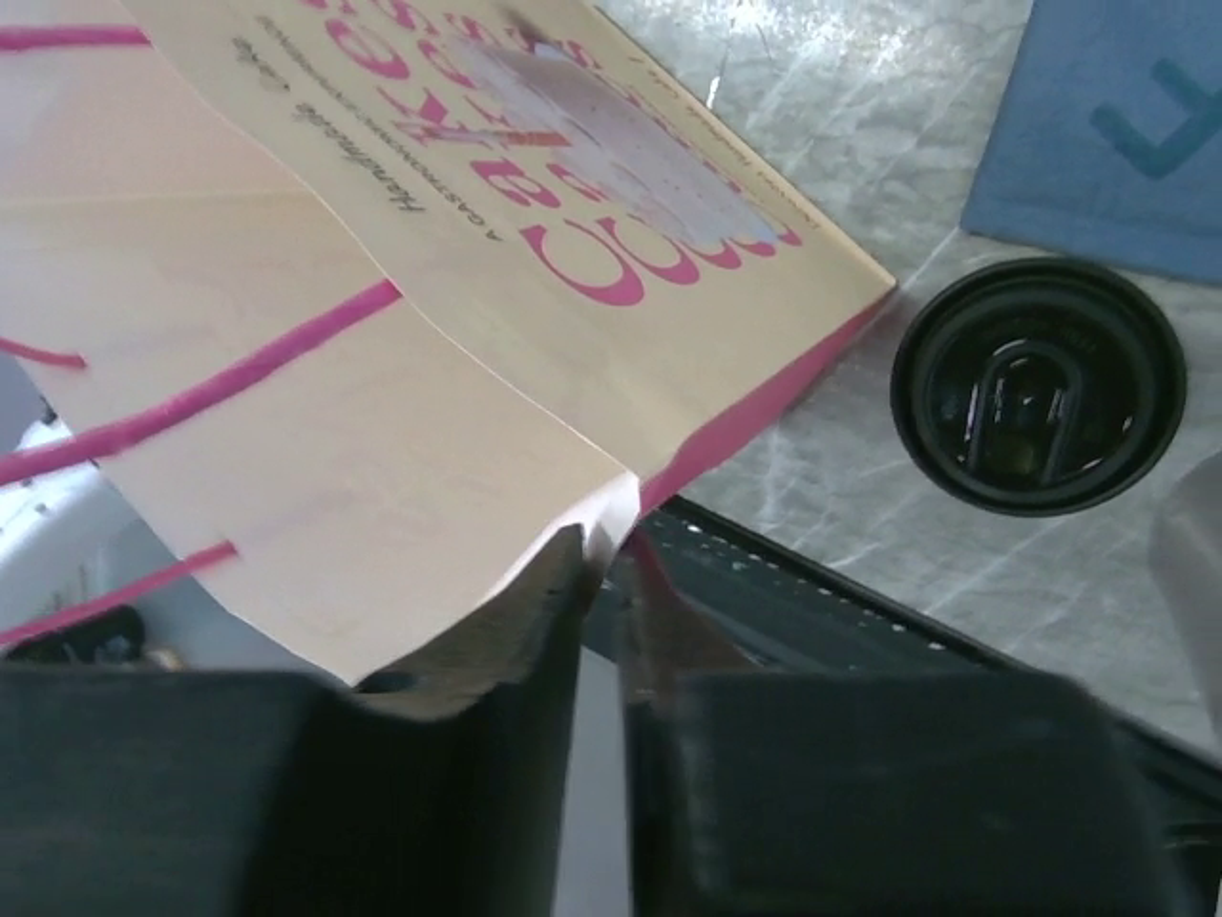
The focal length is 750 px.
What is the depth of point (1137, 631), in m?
0.344
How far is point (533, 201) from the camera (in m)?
0.188
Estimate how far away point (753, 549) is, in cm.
42.3
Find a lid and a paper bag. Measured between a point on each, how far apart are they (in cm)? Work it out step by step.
Lid: pixel (1041, 377), depth ≈ 24.0 cm
Paper bag: pixel (625, 291), depth ≈ 18.0 cm
Difference across the image ≈ 13.5 cm
Depth difference = 24.0 − 18.0 = 6.0 cm
Distance = √(difference across the image² + depth difference²) = √(13.5² + 6.0²) = 14.8 cm
